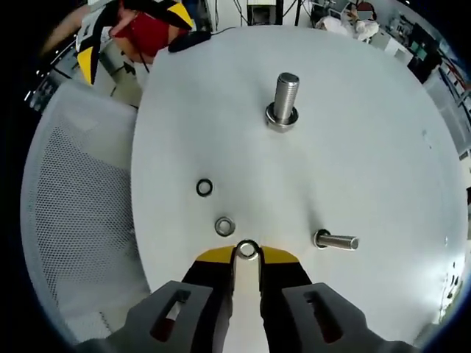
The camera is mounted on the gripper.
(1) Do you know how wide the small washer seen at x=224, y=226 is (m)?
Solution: Edge to edge, the small washer seen at x=224, y=226 spans 0.018 metres.
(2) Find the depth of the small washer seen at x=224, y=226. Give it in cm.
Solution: The distance from the camera to the small washer seen at x=224, y=226 is 14.3 centimetres.
